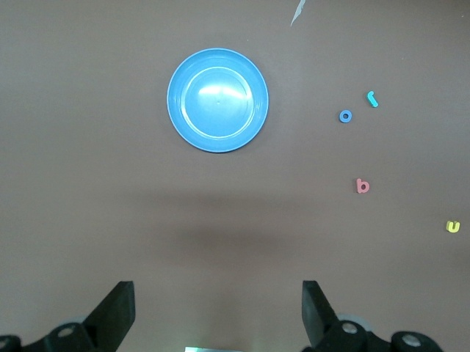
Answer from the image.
teleop here, will the blue plate at column 217, row 99 fit between the pads at 27 centimetres open? True or false?
Answer: True
